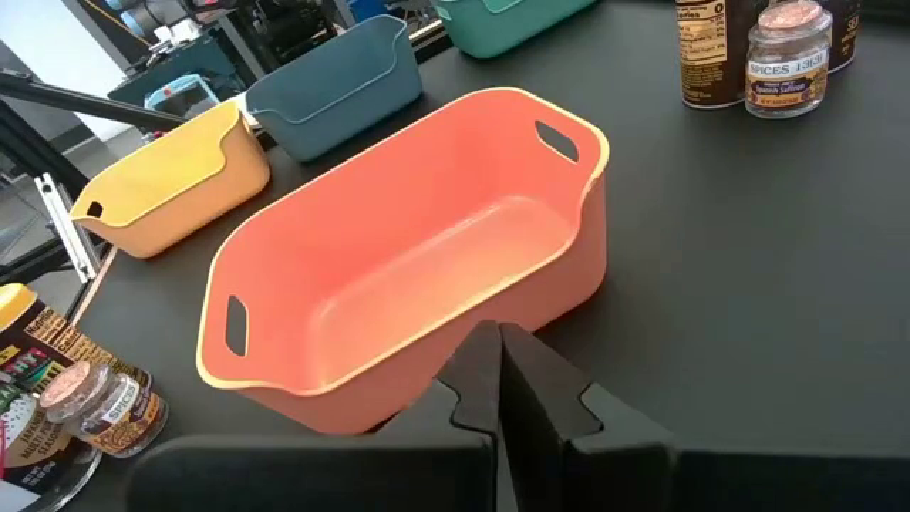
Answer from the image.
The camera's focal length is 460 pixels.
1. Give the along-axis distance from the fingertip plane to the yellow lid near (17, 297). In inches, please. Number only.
6.0
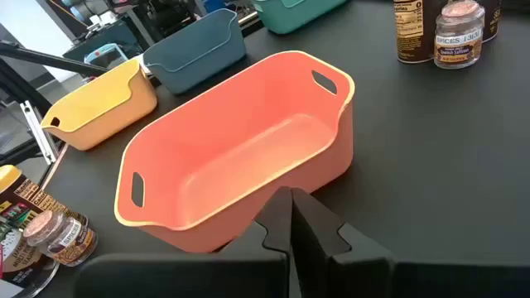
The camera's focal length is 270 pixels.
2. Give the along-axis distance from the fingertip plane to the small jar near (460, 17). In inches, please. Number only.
7.3
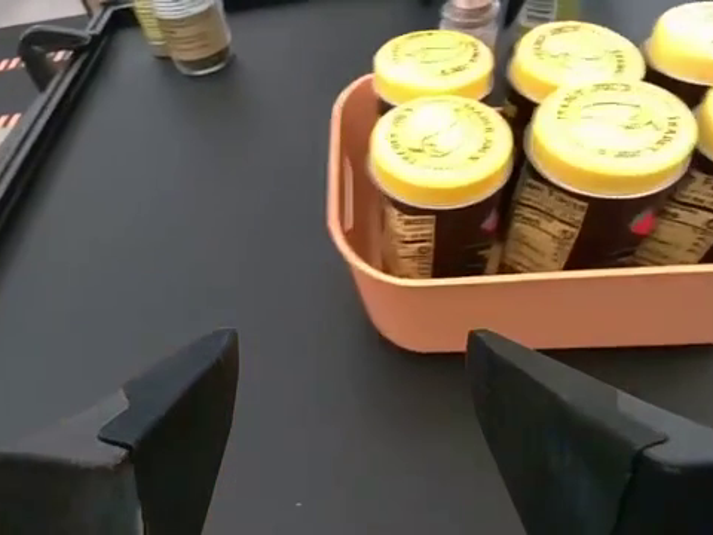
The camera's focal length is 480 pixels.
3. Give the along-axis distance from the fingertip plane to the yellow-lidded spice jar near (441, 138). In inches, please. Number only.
3.1
